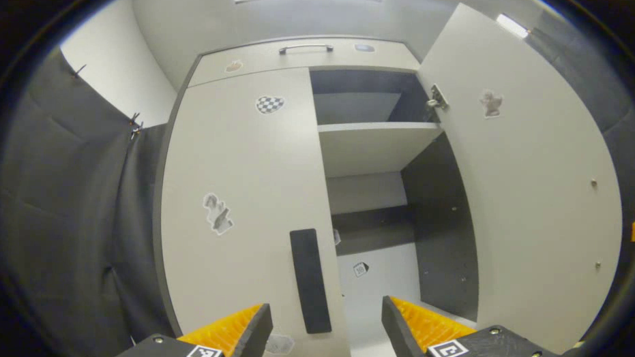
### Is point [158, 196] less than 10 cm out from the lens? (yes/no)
No.

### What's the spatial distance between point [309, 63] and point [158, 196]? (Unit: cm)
38.3 cm.

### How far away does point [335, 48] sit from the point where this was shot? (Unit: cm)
41.0 cm.

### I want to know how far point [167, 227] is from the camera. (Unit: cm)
25.4 cm.

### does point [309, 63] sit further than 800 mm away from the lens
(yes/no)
No.

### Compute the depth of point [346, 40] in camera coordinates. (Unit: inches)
16.7 in.

